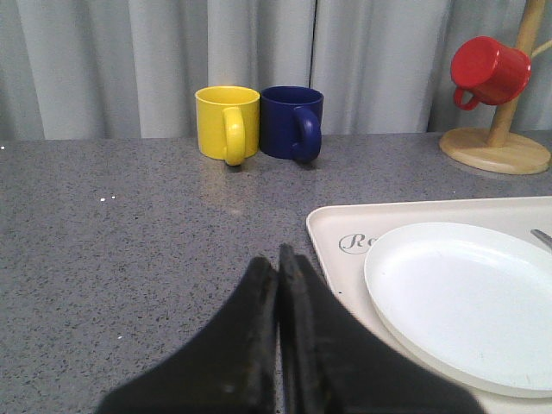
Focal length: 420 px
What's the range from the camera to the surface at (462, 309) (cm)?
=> 34.1 cm
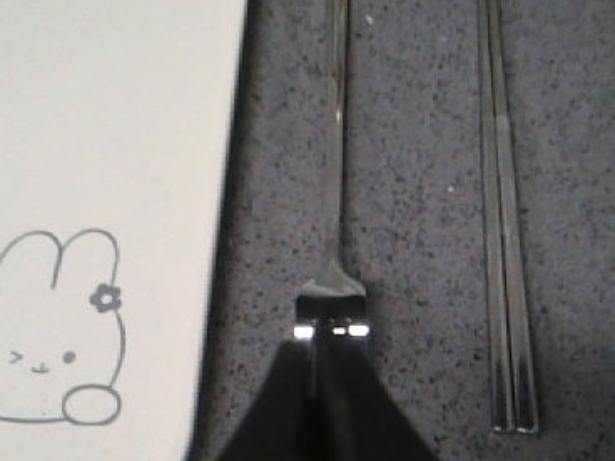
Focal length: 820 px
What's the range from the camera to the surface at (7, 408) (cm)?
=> 28.9 cm
